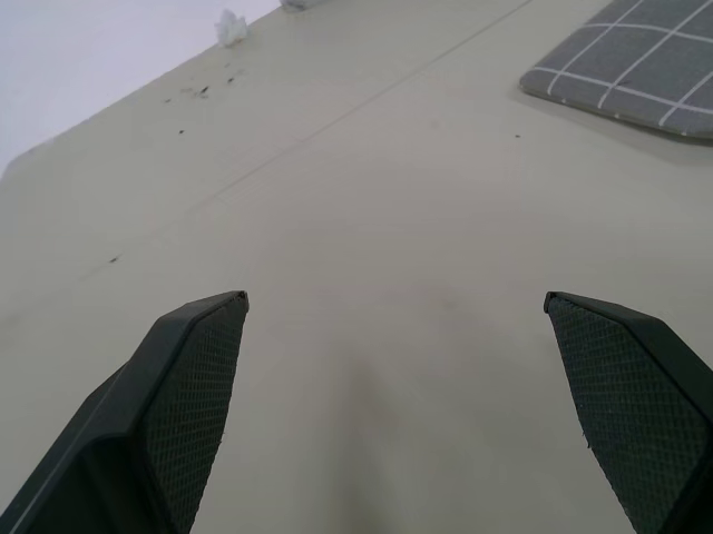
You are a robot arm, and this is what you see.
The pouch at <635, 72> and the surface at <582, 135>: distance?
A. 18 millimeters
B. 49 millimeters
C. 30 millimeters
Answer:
B
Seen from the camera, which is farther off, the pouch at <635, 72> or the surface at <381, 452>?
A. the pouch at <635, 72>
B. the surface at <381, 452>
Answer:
A
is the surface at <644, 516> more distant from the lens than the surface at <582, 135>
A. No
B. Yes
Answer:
A
